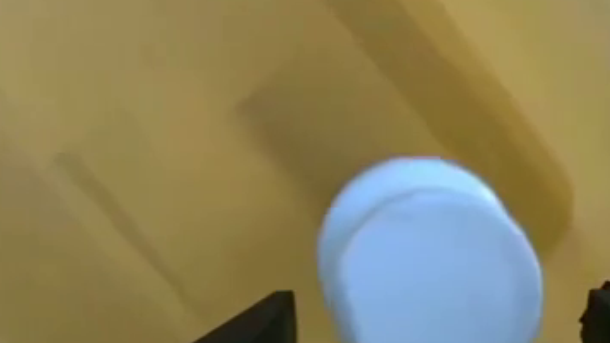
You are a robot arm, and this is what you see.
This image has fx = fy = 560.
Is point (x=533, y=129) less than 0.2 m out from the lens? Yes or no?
Yes
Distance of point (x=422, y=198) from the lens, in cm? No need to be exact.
Roughly 7 cm.
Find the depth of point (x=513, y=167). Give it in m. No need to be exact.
It's about 0.16 m away.
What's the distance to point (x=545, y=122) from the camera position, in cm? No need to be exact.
It's about 16 cm away.
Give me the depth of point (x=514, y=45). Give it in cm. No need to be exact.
About 16 cm from the camera.
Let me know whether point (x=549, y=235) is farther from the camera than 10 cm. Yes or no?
Yes
